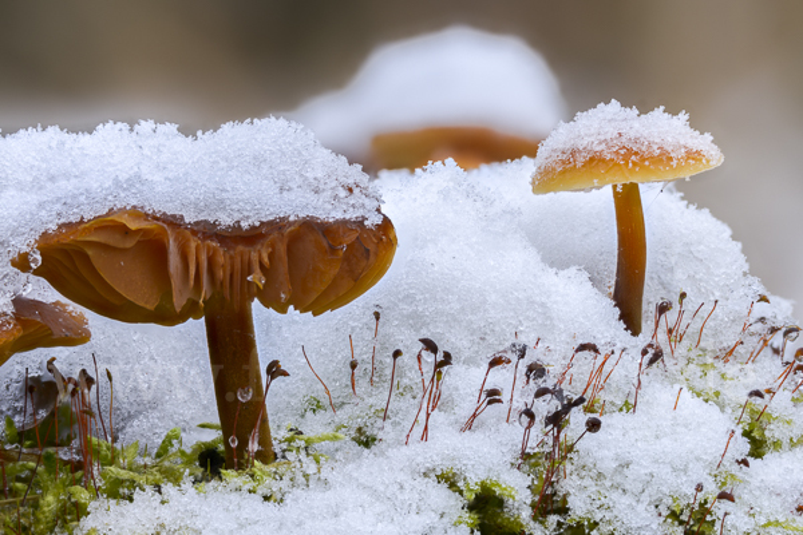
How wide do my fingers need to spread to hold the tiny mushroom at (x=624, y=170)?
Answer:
Maybe 2.5 cm.
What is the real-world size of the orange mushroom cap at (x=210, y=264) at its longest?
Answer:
It's 3.5 cm long.
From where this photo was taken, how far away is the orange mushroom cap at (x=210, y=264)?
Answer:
That's 7.3 cm.
